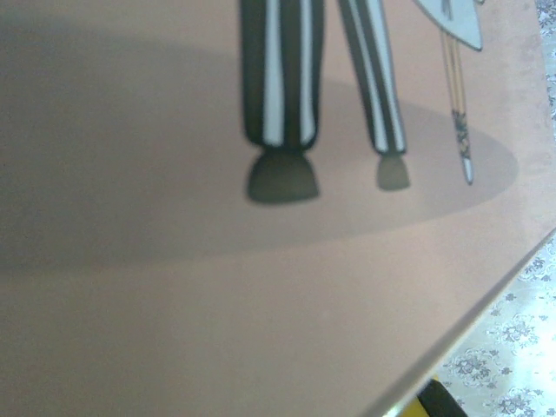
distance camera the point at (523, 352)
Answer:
It's about 51.1 cm away.
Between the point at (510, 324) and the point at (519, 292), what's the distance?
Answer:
About 5.1 cm apart.
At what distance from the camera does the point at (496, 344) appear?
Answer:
51.7 cm or so.
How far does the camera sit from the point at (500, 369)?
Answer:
It's roughly 51.9 cm from the lens.
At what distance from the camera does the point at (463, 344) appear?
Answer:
The point at (463, 344) sits about 52.4 cm away.
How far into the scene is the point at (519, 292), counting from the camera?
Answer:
It's about 50.5 cm away.
